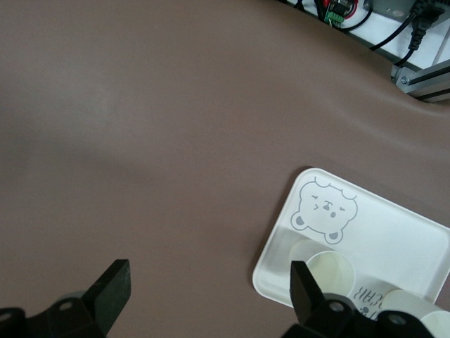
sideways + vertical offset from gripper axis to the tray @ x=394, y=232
right 28.7 centimetres; down 6.4 centimetres
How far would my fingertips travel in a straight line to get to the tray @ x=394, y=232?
40.7 centimetres
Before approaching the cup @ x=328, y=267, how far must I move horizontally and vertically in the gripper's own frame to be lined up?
right 16.2 centimetres; down 10.4 centimetres
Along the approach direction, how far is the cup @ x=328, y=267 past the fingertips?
23.7 centimetres
